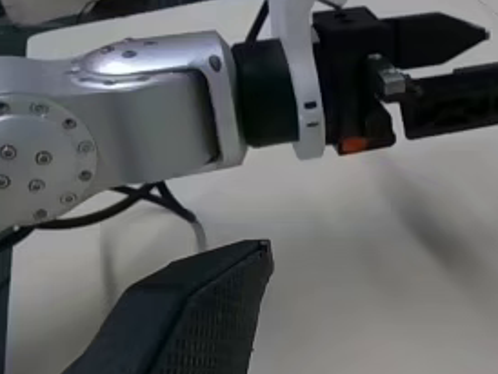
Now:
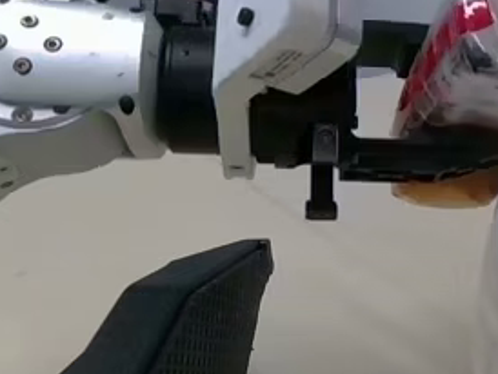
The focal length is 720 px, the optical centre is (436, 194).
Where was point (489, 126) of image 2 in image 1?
moved
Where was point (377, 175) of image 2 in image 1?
moved
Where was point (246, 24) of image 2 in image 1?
moved
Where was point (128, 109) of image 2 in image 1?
moved
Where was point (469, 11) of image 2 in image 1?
moved
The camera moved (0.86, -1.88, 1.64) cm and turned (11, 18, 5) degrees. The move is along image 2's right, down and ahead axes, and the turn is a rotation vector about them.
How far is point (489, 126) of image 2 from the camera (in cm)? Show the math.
Match in image 1: it moved, so can't triangulate
Depth by eye ≈ 25.1 cm
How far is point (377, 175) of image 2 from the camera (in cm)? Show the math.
Match in image 1: it moved, so can't triangulate
Depth by eye ≈ 26.8 cm
